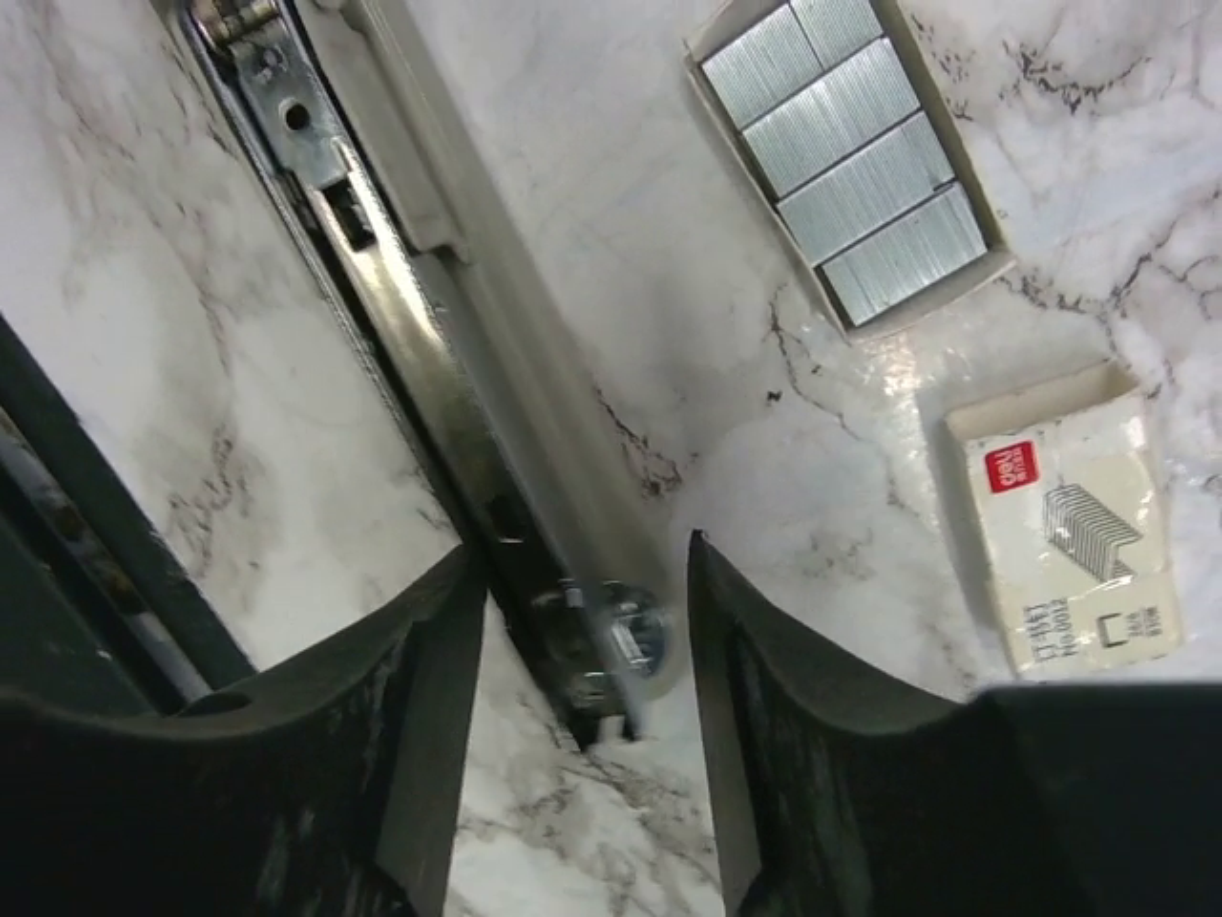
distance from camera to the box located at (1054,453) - 12.9 cm
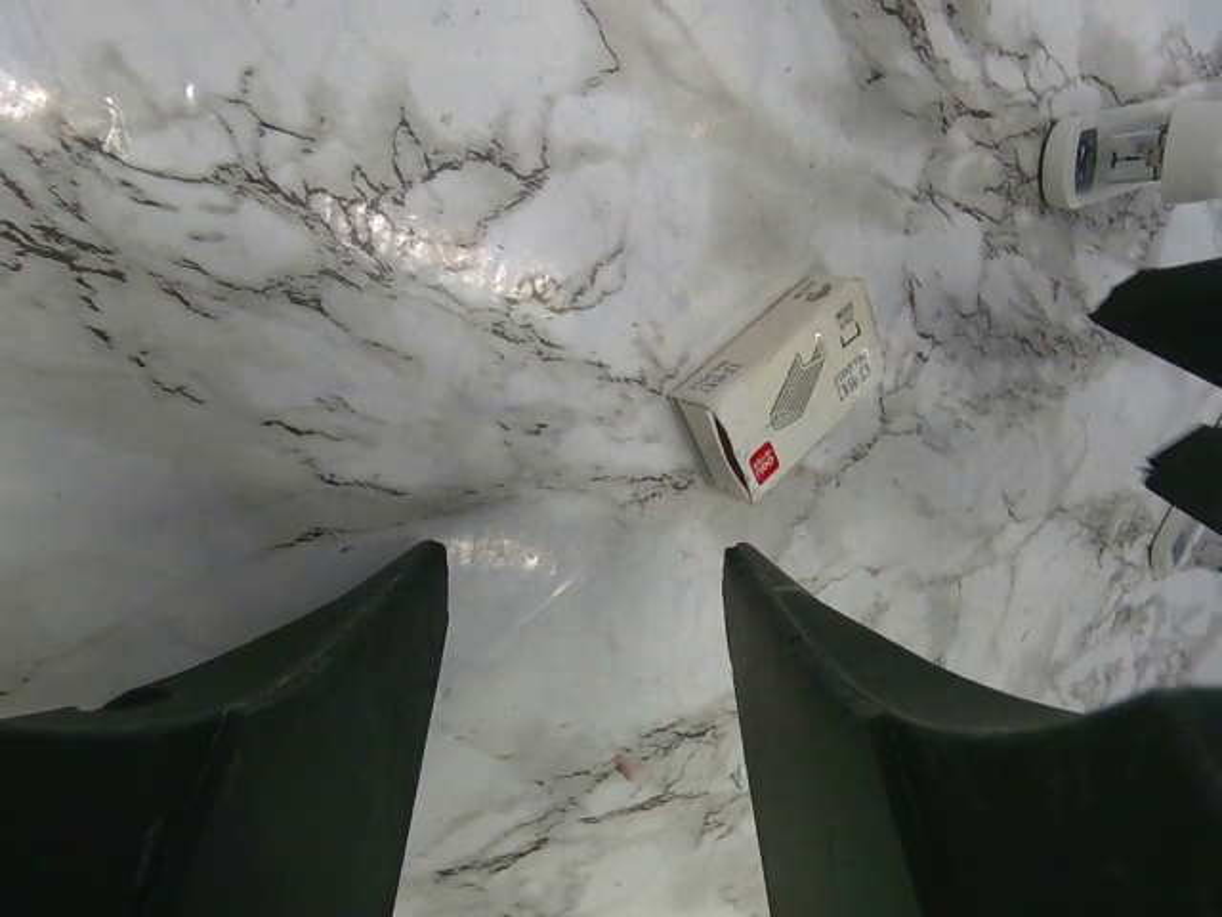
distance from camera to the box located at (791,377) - 18.0 cm
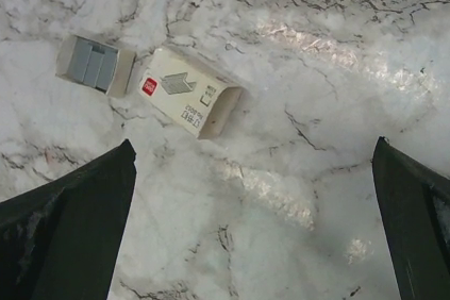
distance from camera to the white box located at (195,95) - 21.7 cm
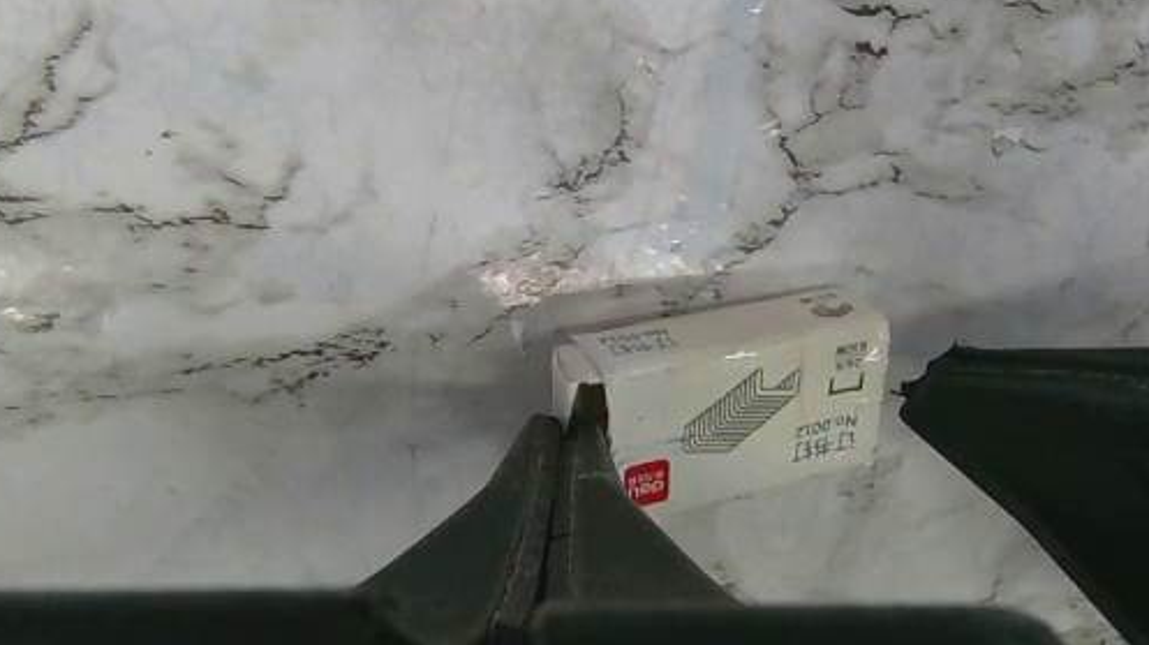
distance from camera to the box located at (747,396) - 15.2 cm
